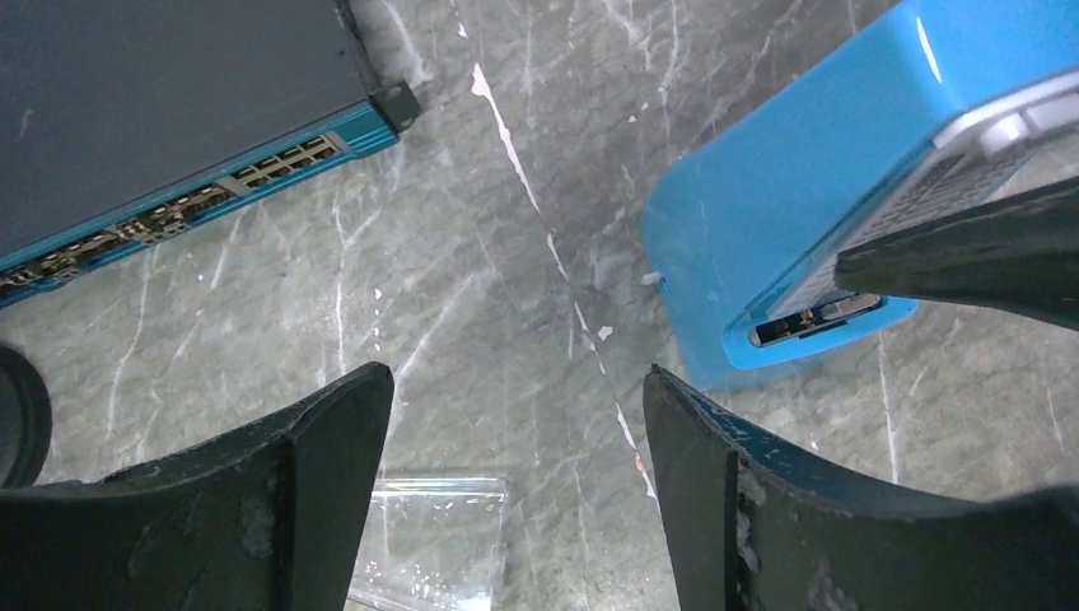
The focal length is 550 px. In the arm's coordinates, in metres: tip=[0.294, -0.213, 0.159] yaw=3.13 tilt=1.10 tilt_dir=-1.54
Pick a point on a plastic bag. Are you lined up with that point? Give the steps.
Plastic bag: at (425, 540)
Where the gripper would land if lowered straight down: (548, 398)
Gap right in the image ≈ -0.064 m
Gap up in the image ≈ -0.074 m
Image right, in the arm's axes = (cos(yaw), sin(yaw)) = (cos(3.13), sin(3.13)) = (-1.000, 0.012)
Image up, in the arm's axes = (-sin(yaw), cos(yaw)) = (-0.012, -1.000)
Move = gap right · image right + gap up · image up = -0.064 · (-1.000, 0.012) + (-0.074) · (-0.012, -1.000) = (0.065, 0.073) m
Goal = tip + move = (0.294, -0.213) + (0.065, 0.073) = (0.359, -0.140) m
Length of the move = √(0.065² + 0.073²) = 0.098 m
Lined up (within 0.02 m)? 0.098 ≥ 0.02, so no
